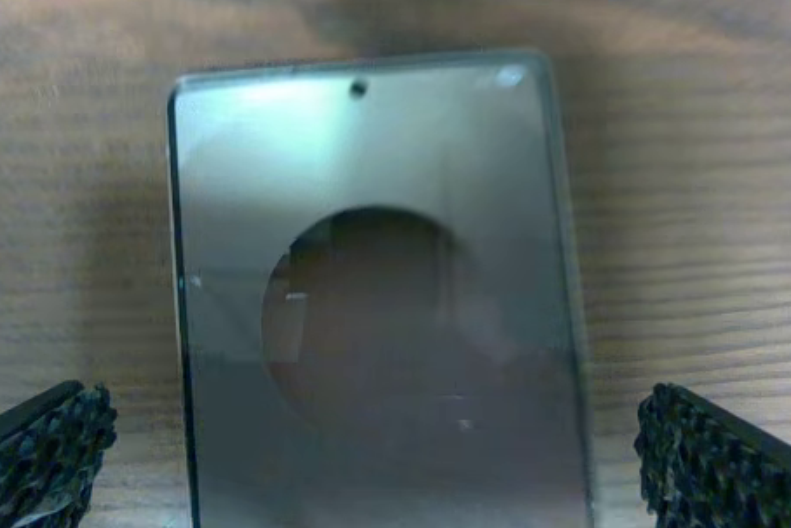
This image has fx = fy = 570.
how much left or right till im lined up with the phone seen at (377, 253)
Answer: right by 0.1 centimeters
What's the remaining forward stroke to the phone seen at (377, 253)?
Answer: 2.3 centimeters
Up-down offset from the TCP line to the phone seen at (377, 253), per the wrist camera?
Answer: up by 1.9 centimeters
